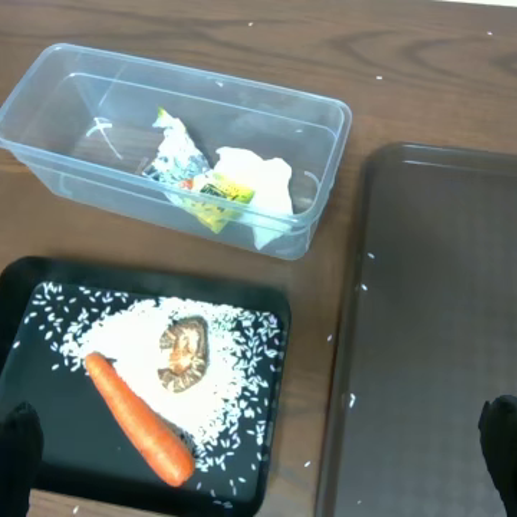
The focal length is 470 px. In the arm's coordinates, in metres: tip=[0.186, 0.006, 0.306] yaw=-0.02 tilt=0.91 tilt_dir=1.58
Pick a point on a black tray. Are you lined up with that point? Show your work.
Black tray: pixel (94, 467)
Going straight down, the gripper lands at: (274, 467)
Error right in the picture ≈ -0.150 m
Error up in the picture ≈ -0.001 m
Picture right, in the arm's axes = (cos(yaw), sin(yaw)) = (cos(-0.02), sin(-0.02)) = (1.000, -0.020)
Picture up, in the arm's axes = (-sin(yaw), cos(yaw)) = (0.020, 1.000)
Move = error right * picture right + error up * picture up = -0.150 * (1.000, -0.020) + (-0.001) * (0.020, 1.000) = (-0.150, 0.002) m
New position = tip + move = (0.186, 0.006) + (-0.150, 0.002) = (0.036, 0.008) m
Length of the move = sqrt((-0.150)^2 + 0.002^2) = 0.150 m
Lined up (within 0.02 m)? 0.150 >= 0.02, so no
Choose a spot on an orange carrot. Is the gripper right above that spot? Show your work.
Orange carrot: pixel (164, 451)
Going straight down, the gripper lands at: (274, 467)
Error right in the picture ≈ -0.086 m
Error up in the picture ≈ 0.010 m
Picture right, in the arm's axes = (cos(yaw), sin(yaw)) = (cos(-0.02), sin(-0.02)) = (1.000, -0.020)
Picture up, in the arm's axes = (-sin(yaw), cos(yaw)) = (0.020, 1.000)
Move = error right * picture right + error up * picture up = -0.086 * (1.000, -0.020) + 0.010 * (0.020, 1.000) = (-0.086, 0.012) m
New position = tip + move = (0.186, 0.006) + (-0.086, 0.012) = (0.100, 0.018) m
Length of the move = sqrt((-0.086)^2 + 0.012^2) = 0.087 m
Lined up (within 0.02 m)? 0.087 >= 0.02, so no
